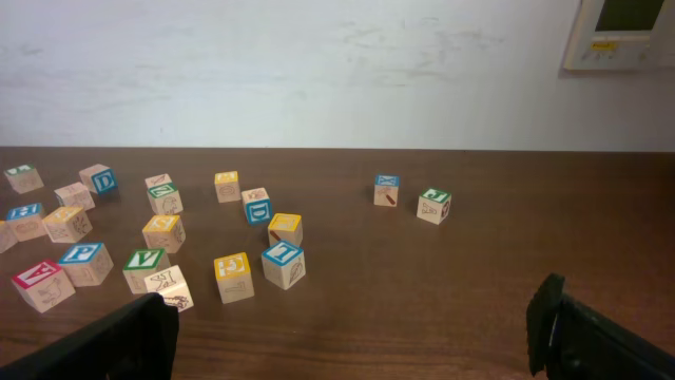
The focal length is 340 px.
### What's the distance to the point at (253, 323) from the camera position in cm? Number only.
29.9

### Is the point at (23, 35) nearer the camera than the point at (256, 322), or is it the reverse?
point at (256, 322)

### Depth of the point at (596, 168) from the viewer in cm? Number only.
55.6

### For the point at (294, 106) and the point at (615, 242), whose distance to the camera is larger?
point at (294, 106)

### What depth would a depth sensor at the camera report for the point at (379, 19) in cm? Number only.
53.0

